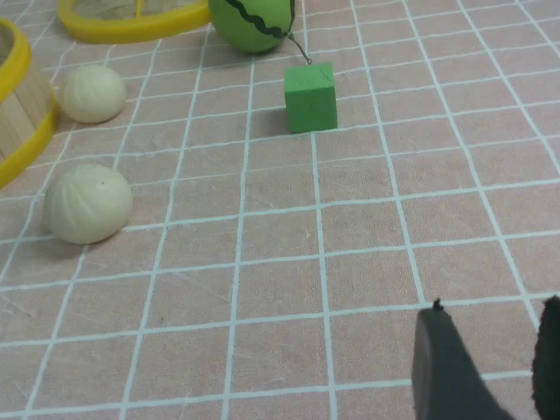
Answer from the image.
The basket located at (20,113) closer than 20 cm to the lens?
A) No
B) Yes
A

The point at (468,165) closer than 16 cm to the lens?
A) No
B) Yes
A

The point at (546,115) closer than 70 cm to the lens?
A) No
B) Yes
B

The point at (27,339) closer than 50 cm to the lens?
A) No
B) Yes
B

The point at (363,147) closer than 80 cm to the lens?
A) No
B) Yes
B

The point at (20,202) closer than 50 cm to the lens?
A) Yes
B) No
A

I'd like the distance from the camera to the point at (27,205).
A) 37.6 cm
B) 20.6 cm
A

